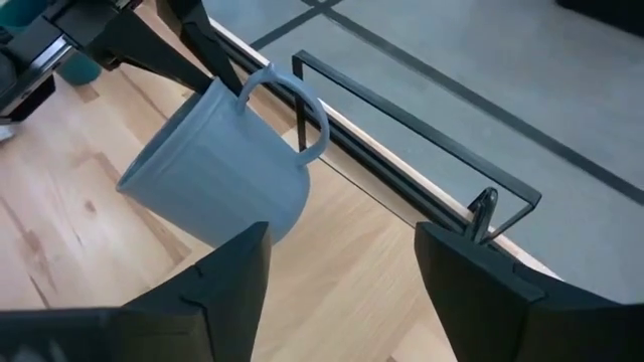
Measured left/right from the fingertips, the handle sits 3.9cm left.
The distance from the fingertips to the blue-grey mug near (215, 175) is 9.0cm.
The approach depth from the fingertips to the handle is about 8.1cm.
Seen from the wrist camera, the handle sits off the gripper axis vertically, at 4.6cm up.
